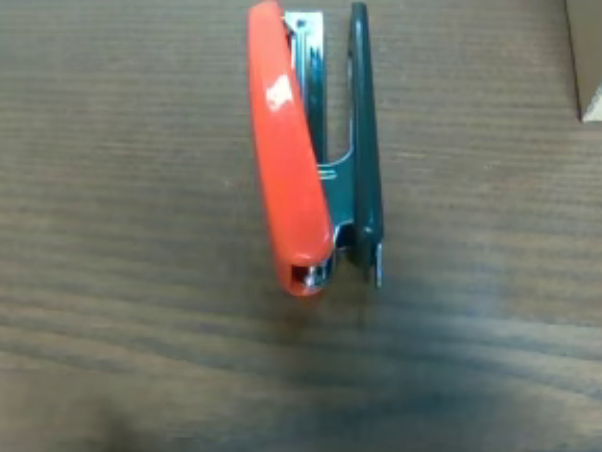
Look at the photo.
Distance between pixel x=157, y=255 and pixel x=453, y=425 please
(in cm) 9.7
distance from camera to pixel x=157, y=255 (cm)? 20.3
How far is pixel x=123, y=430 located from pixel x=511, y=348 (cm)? 10.7
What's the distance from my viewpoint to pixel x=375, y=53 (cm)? 24.7
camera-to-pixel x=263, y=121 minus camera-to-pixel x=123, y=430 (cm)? 2.7
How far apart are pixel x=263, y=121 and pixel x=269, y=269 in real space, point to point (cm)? 4.3
